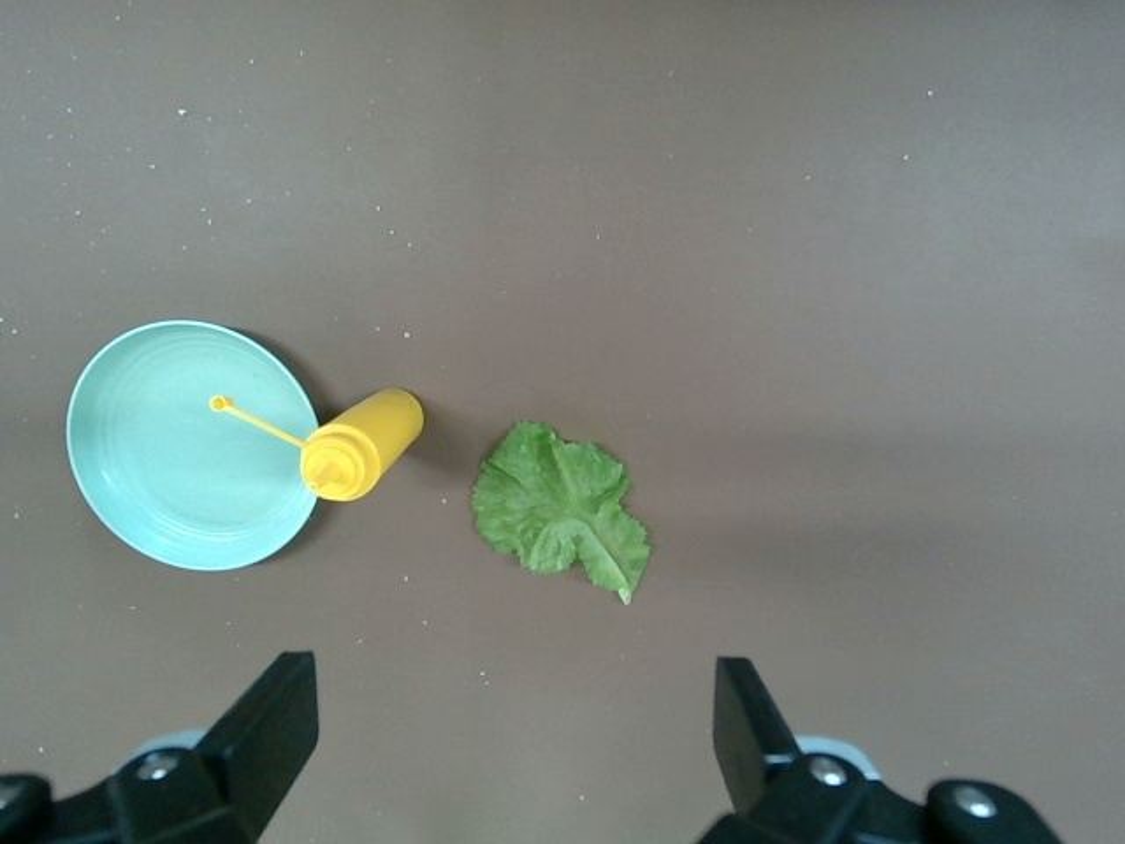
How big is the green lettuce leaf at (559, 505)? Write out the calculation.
Physical size ≈ 14.4 cm
Edges: (481, 474), (645, 541)
Size in pixels = √((645 - 481)² + (541 - 474)²) = 177 px
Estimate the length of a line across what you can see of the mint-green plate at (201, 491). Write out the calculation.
Physical size ≈ 19.6 cm
Edges: (189, 566), (194, 322)
Size in pixels = √((194 - 189)² + (566 - 322)²) = 244 px
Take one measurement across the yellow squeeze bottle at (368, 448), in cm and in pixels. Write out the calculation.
Physical size ≈ 4.4 cm
Edges: (337, 417), (388, 468)
Size in pixels = √((388 - 337)² + (468 - 417)²) = 72 px
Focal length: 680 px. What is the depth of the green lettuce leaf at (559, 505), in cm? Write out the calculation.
Distance = focal length × physical size / size in pixels = 680 × 14.4 / 177 = 55.3 cm
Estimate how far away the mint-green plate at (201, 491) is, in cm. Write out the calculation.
Distance = focal length × physical size / size in pixels = 680 × 19.6 / 244 = 54.6 cm
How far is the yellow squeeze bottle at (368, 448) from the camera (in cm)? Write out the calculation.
Distance = focal length × physical size / size in pixels = 680 × 4.4 / 72 = 41.6 cm
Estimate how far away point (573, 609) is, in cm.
57.2
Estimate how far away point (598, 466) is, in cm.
53.6
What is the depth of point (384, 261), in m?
0.514
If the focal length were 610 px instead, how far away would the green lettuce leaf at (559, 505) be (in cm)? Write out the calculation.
Distance = focal length × physical size / size in pixels = 610 × 14.4 / 177 = 49.6 cm
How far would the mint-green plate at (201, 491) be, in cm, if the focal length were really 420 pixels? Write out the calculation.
Distance = focal length × physical size / size in pixels = 420 × 19.6 / 244 = 33.7 cm
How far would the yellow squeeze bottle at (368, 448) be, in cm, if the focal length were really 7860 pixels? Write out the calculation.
Distance = focal length × physical size / size in pixels = 7860 × 4.4 / 72 = 480.3 cm
